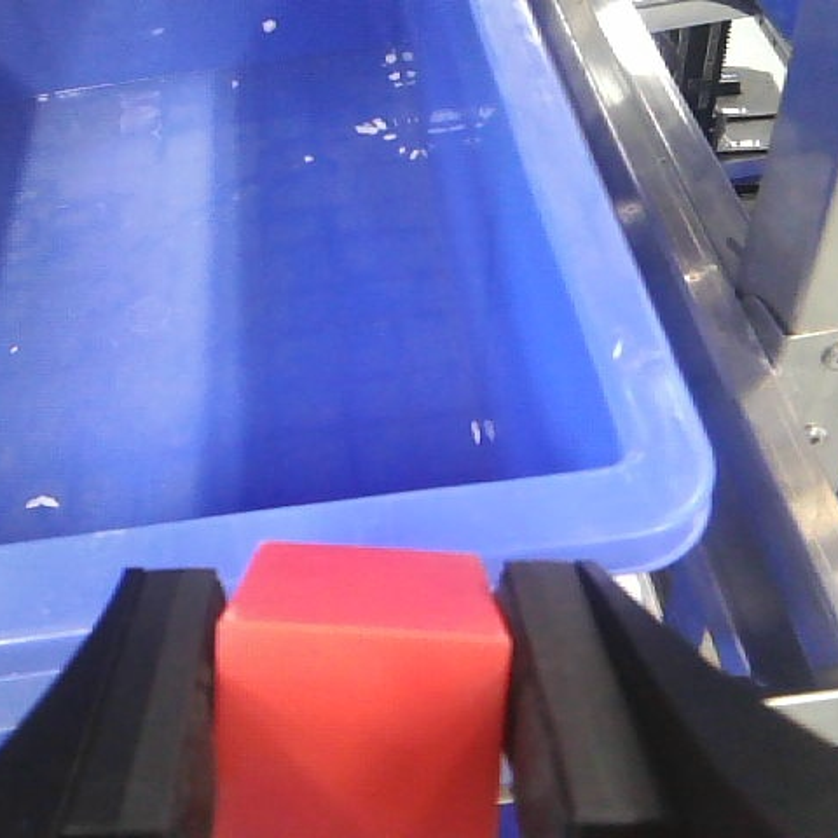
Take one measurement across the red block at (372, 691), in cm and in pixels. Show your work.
True span ≈ 3.2 cm
Endpoints: (216, 690), (504, 692)
Span in pixels = √((504 − 216)² + (692 − 690)²) = 288 px
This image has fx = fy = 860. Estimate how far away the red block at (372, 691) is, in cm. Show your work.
Distance from the camera = focal length × true span ÷ span in pixels = 860 × 3.2 ÷ 288 = 9.6 cm
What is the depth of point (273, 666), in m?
0.096
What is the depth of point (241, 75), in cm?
56.9
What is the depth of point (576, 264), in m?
0.209
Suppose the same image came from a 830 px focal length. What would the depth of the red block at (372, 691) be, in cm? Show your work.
Distance from the camera = focal length × true span ÷ span in pixels = 830 × 3.2 ÷ 288 = 9.2 cm
